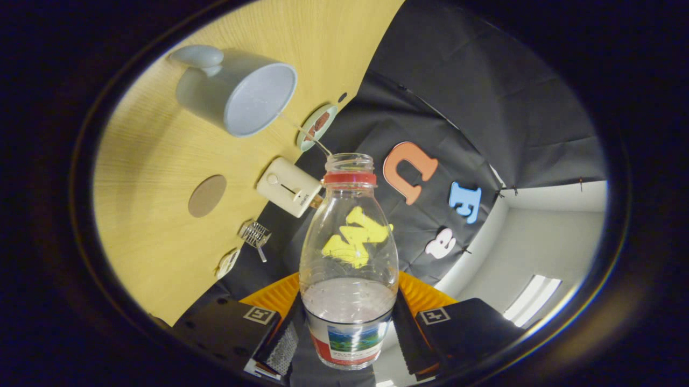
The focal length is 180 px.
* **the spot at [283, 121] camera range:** 33.5 cm
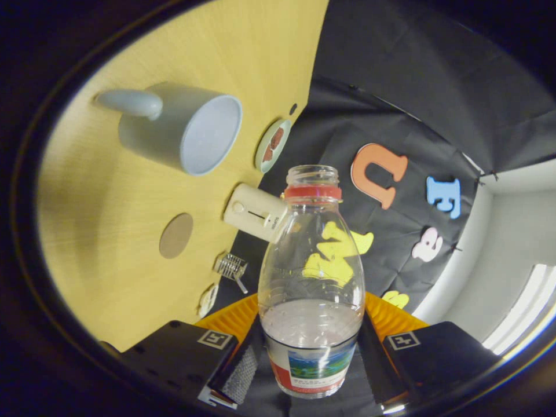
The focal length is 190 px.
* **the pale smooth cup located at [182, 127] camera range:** 9.2 cm
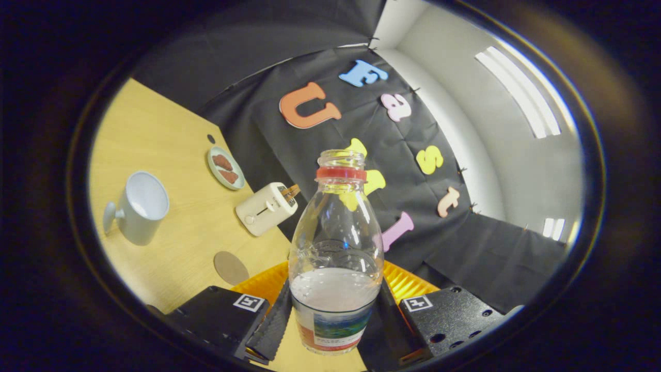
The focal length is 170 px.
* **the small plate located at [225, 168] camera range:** 56.6 cm
